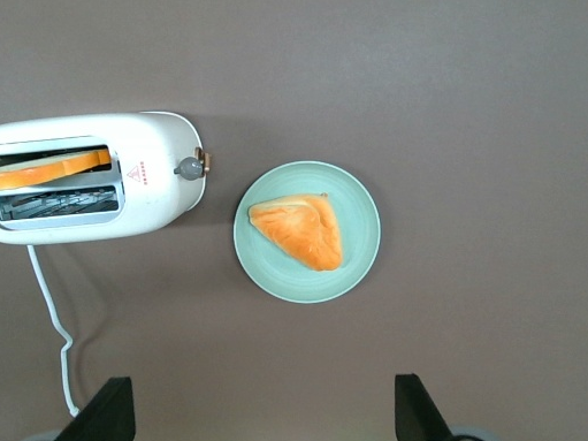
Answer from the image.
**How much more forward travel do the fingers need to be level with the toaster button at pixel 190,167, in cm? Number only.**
31.8

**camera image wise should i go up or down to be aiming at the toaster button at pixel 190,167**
up

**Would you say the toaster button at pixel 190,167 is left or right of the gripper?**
left

